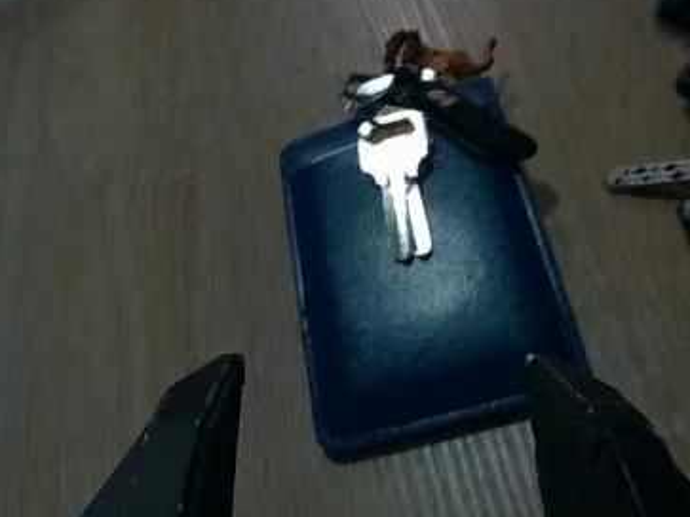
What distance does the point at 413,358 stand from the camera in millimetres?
202

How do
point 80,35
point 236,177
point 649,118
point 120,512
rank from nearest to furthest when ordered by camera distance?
point 120,512 < point 649,118 < point 236,177 < point 80,35

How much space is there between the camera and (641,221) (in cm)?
20.9

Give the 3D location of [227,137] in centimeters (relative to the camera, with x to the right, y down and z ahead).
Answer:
(-4.7, -4.7, 29.9)

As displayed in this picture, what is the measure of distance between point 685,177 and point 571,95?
54 millimetres

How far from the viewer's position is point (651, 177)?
8.30 inches

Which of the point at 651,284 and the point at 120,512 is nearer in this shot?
the point at 120,512

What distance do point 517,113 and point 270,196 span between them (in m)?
0.089

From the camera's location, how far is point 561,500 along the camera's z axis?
0.097m

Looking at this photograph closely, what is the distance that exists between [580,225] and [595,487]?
140 millimetres

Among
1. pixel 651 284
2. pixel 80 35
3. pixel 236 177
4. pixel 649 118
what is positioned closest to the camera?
pixel 651 284

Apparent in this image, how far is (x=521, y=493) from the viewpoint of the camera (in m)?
0.176

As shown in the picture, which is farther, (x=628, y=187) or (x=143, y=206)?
(x=143, y=206)

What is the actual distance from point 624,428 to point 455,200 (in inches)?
5.69

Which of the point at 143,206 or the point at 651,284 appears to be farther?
the point at 143,206

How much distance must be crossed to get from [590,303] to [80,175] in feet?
0.732

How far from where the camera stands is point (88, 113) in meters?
0.351

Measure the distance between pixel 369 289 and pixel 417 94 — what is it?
2.63 inches

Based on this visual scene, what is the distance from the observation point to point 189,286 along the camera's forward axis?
0.849 ft

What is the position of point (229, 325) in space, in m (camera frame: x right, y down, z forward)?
(-0.037, 0.022, 0.241)

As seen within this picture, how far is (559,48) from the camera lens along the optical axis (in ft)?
0.856

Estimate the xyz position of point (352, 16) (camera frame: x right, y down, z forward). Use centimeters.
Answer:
(0.3, -10.0, 31.7)

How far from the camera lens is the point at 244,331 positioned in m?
0.237
